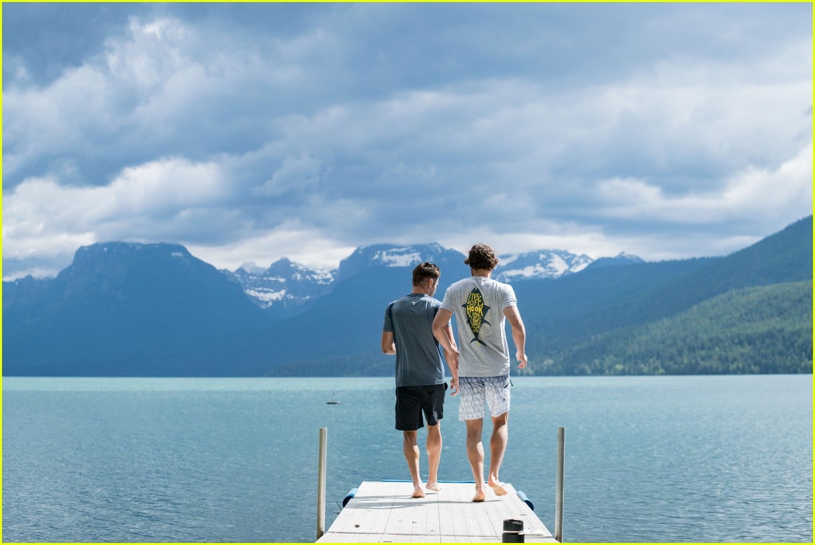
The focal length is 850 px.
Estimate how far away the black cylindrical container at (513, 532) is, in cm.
795.3
